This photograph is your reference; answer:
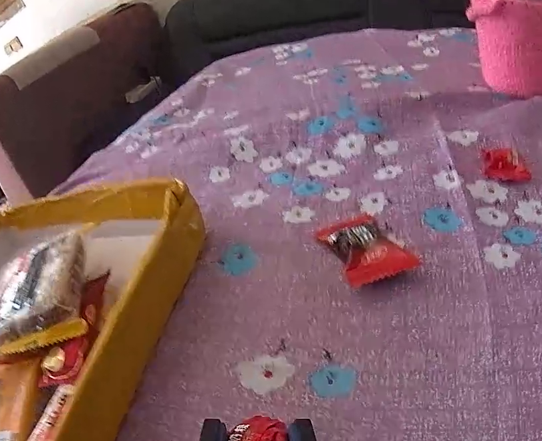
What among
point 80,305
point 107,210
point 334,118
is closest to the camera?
point 80,305

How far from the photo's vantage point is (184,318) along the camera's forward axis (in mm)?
227

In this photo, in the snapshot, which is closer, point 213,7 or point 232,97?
point 232,97

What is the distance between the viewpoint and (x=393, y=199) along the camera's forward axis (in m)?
0.257

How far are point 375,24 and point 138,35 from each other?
983mm

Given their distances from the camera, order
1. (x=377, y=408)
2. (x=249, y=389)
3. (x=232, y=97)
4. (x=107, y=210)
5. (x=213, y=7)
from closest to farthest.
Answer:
(x=377, y=408) → (x=249, y=389) → (x=107, y=210) → (x=232, y=97) → (x=213, y=7)

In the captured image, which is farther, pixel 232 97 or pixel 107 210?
pixel 232 97

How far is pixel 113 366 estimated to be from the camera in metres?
0.174

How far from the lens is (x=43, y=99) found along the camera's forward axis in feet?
4.017

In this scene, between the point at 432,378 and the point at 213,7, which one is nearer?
the point at 432,378

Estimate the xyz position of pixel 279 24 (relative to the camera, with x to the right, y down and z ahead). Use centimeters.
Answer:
(3.8, -73.5, 140.5)

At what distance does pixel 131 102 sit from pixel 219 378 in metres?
1.545

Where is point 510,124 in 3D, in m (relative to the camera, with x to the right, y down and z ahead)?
(0.190, -0.089, 0.288)

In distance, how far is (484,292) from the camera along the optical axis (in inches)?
7.29

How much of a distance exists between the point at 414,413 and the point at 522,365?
0.184 feet

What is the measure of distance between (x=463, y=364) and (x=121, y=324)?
16.0cm

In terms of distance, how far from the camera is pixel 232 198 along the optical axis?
12.40 inches

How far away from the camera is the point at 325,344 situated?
187mm

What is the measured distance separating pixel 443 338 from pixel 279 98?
1.179 ft

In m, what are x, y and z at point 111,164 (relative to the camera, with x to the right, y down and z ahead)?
(-0.170, -0.068, 0.423)

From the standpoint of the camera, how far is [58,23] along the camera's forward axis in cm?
190.9

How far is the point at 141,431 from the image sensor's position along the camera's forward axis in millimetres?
173

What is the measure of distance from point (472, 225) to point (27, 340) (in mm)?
265
